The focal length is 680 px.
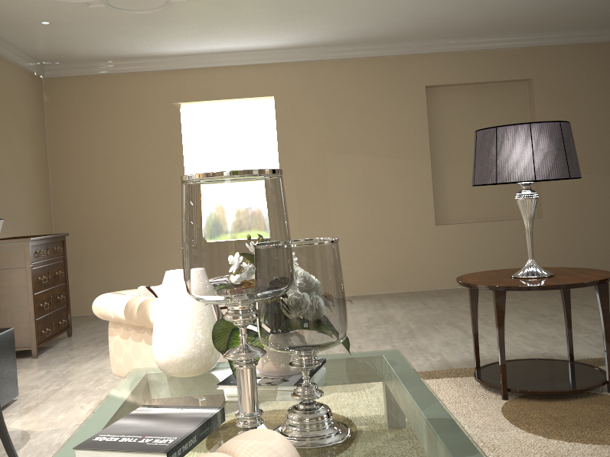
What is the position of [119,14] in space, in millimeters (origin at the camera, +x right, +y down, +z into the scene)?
(-1352, -1555, 4842)

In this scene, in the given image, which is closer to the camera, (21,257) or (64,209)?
(21,257)

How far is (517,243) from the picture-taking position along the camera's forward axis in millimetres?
6507

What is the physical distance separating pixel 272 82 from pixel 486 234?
2498 millimetres

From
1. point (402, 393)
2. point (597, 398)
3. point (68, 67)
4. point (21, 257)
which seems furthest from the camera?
point (68, 67)

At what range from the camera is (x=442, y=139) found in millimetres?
6592

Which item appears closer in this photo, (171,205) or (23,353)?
(23,353)

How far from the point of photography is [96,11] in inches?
186

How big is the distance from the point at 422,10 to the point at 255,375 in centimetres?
442

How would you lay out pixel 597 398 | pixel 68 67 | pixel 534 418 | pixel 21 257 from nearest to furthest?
1. pixel 534 418
2. pixel 597 398
3. pixel 21 257
4. pixel 68 67

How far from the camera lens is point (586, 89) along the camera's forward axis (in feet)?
21.3

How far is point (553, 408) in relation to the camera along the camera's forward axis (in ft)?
9.15

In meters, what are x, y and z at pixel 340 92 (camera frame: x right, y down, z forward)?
(0.34, -1.29, 6.39)

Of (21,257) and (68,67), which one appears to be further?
(68,67)

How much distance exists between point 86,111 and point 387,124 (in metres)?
2.85

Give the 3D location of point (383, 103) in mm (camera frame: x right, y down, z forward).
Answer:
(748, -1189, 6414)

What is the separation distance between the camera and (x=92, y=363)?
14.0 ft

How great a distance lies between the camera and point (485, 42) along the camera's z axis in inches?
252

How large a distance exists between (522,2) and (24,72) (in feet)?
13.8

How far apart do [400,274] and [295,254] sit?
194 inches

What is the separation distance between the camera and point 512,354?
12.4ft

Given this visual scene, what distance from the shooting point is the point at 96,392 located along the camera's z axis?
3.56 meters

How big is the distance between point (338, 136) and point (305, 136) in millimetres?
312
